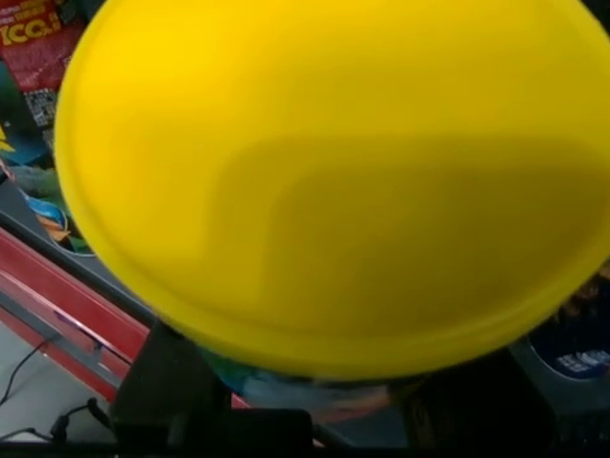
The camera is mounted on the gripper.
How far is the spot at 32,99 from where the picture was taken? Roughly is fine. Answer: About 178 millimeters.
The spot at 38,185 — depth? Roughly is fine. Answer: About 222 millimeters.
How far are the spot at 32,99 and the spot at 50,351 from each other? Roughly is fine. Answer: About 1098 millimeters.
The spot at 50,351 is how far from the camera? Roughly is fine. Answer: About 1043 millimeters.
What distance is the spot at 3,312 from the camera at? Roughly is fine. Answer: About 1042 millimeters.
The spot at 29,356 from the spot at 22,391, distance? Roughly is fine. Answer: About 89 millimeters.
